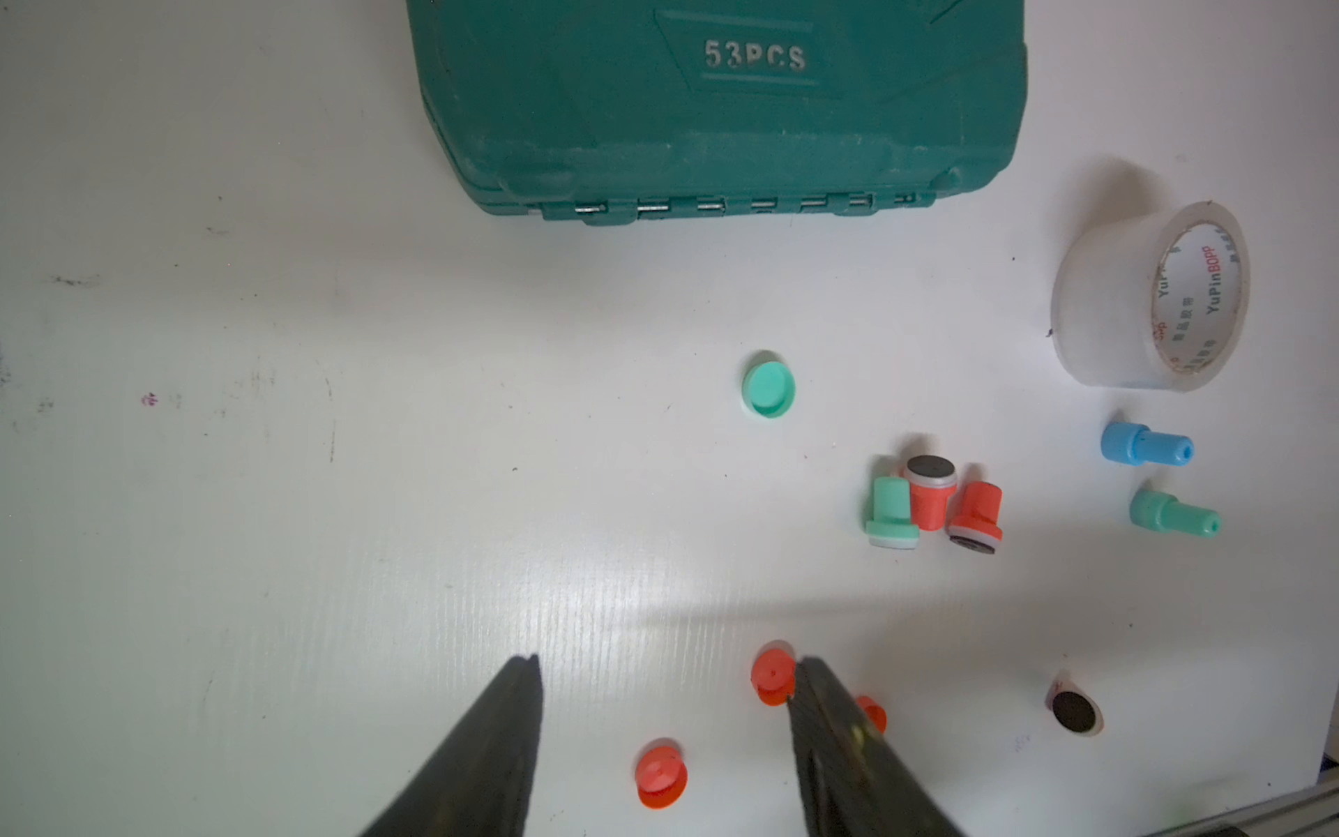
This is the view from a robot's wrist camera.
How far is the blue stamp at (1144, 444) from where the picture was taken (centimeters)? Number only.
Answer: 30.0
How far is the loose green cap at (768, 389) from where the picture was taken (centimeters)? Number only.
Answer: 23.6
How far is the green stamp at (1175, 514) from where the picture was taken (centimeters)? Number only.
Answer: 31.5
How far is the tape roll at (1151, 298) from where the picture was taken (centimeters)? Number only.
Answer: 25.1
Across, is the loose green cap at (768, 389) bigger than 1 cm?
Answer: yes
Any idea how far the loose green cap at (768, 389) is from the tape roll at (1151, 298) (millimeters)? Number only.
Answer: 215
